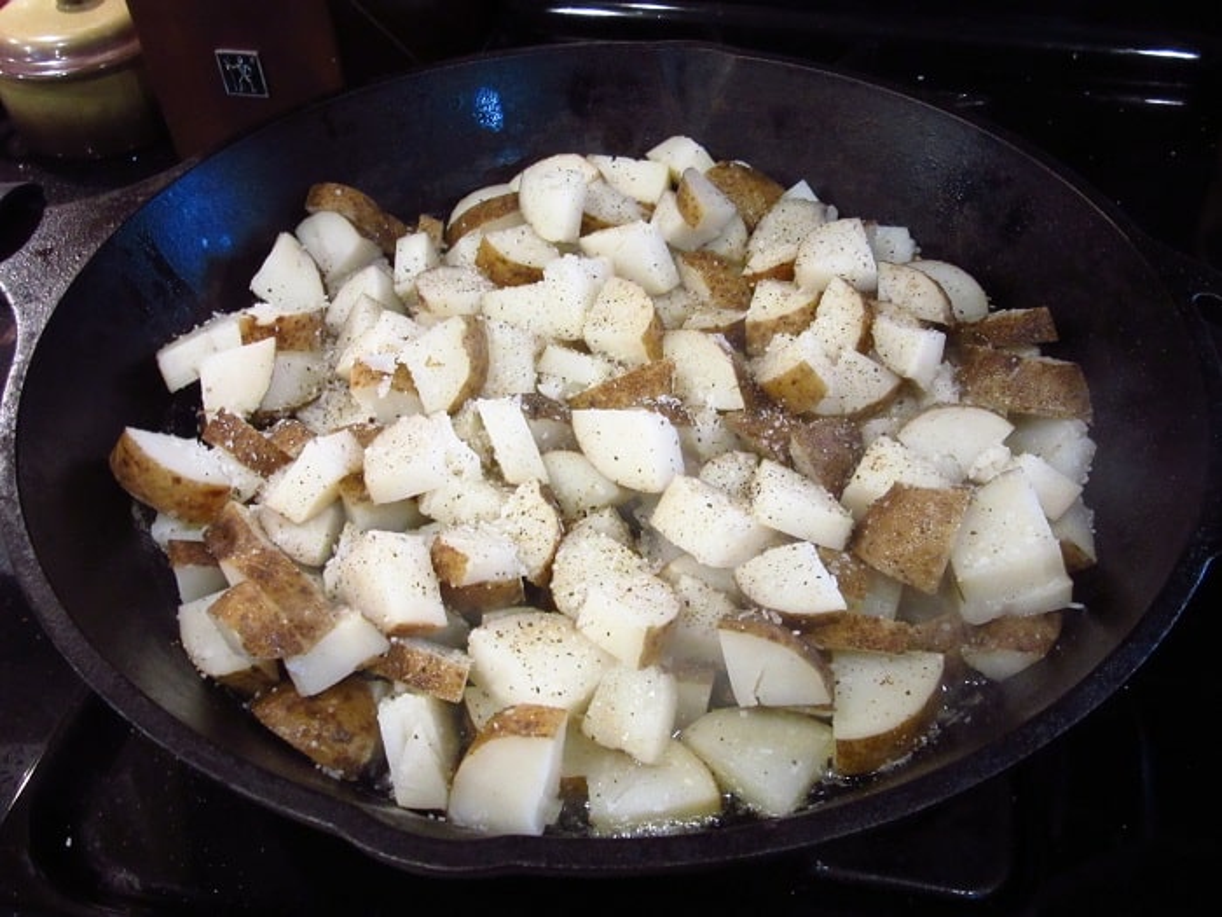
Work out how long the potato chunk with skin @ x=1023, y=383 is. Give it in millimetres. 37 millimetres
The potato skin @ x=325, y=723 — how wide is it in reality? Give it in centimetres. 2.1 centimetres
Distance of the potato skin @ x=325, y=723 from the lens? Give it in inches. 16.4 inches
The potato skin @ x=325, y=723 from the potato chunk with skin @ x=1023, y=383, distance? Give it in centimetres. 20.9 centimetres
